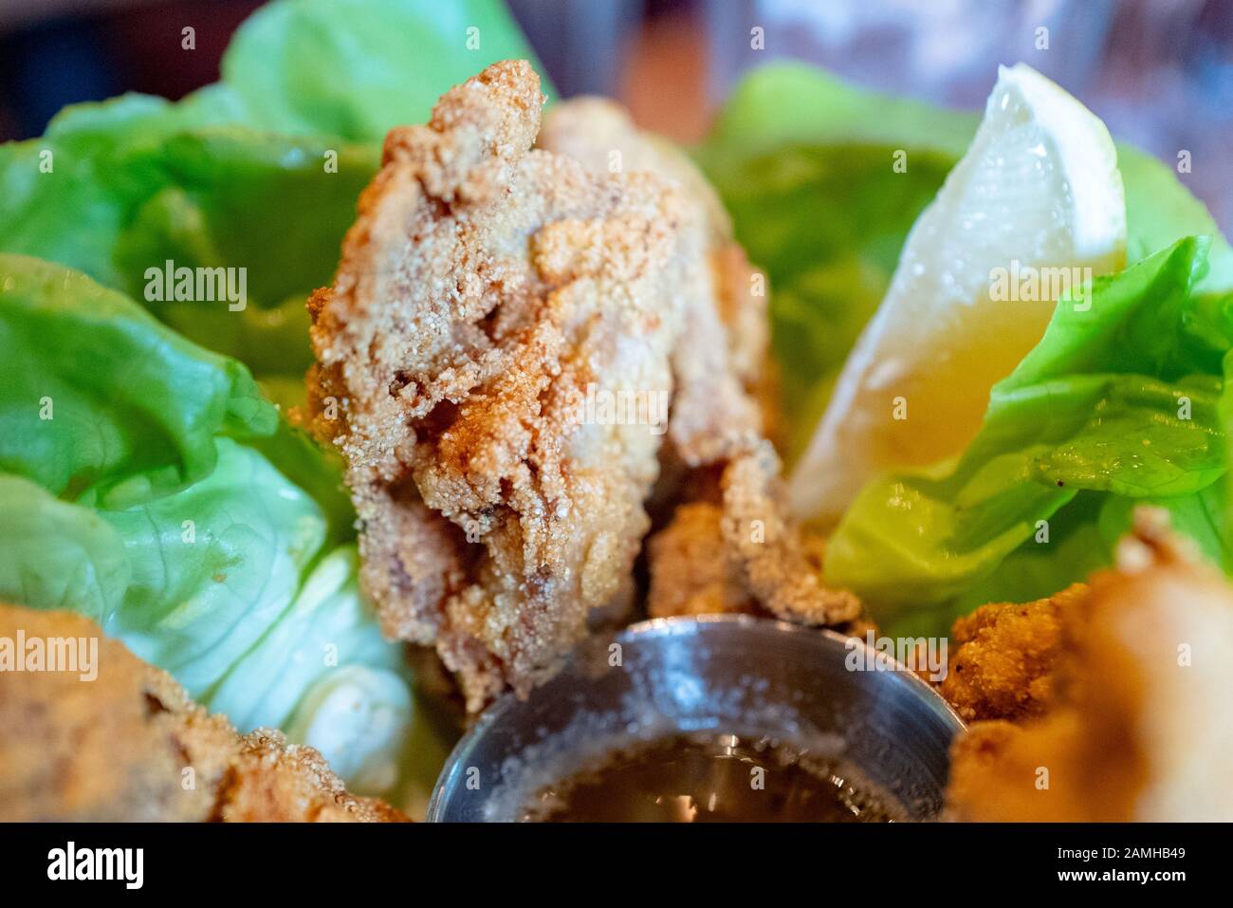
Q: What would you say the width of the breaded fried oyster at [530, 387] is? Use inches. Just the number.
A: 1.9
Q: What gripper opening do I need for the lemon wedge at [972, 288]? Use inches. Just the number.
A: 1.1
Q: Report the longest visible dimension of the stainless steel sauce cup at [702, 701]. Use inches. Just the number.
A: 2.3
Q: Tell me the distance from the camera to the lemon wedge at [972, 288]. Use inches. Just the number.
A: 6.8
